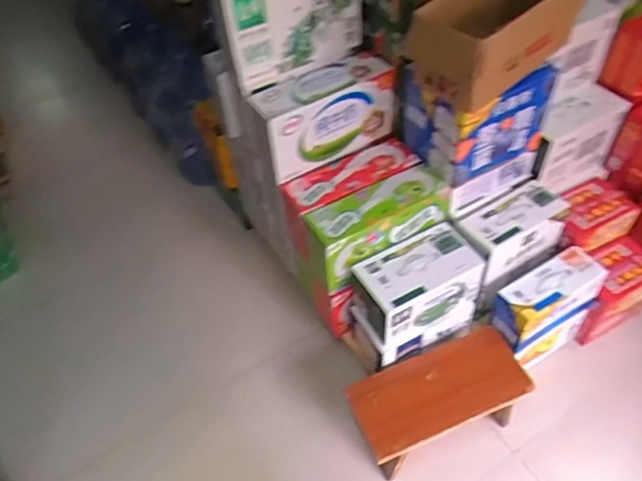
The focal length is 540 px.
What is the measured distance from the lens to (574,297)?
4.398 feet

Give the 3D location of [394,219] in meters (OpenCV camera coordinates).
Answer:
(0.180, -0.052, 1.318)

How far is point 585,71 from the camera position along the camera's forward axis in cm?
140.8

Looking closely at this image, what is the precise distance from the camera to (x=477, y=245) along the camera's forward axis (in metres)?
1.383

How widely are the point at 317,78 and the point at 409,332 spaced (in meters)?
0.691

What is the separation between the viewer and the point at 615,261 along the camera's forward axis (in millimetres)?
1533

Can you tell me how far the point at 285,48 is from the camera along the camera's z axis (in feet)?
4.277

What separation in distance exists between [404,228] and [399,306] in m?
0.229

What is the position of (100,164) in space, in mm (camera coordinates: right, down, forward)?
(-968, -333, 2358)

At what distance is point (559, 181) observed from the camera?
1.591 m

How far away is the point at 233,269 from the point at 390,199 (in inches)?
35.96

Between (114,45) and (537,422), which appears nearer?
(537,422)

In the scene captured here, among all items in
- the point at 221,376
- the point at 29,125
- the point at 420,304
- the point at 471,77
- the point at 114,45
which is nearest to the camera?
the point at 471,77

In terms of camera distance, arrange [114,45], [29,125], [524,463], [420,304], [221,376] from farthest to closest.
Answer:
[29,125] → [114,45] → [221,376] → [524,463] → [420,304]

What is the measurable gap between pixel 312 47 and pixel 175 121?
0.780m

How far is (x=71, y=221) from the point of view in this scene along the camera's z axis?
2131 mm

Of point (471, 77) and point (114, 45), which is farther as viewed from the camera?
point (114, 45)

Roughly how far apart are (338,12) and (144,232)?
48.60 inches

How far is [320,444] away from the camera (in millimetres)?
1482

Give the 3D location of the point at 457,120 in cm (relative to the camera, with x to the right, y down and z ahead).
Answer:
(32.2, -28.5, 127.1)

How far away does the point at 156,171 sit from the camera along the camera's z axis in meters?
2.219

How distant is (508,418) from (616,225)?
61.6 cm

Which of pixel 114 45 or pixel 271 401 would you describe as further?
pixel 114 45
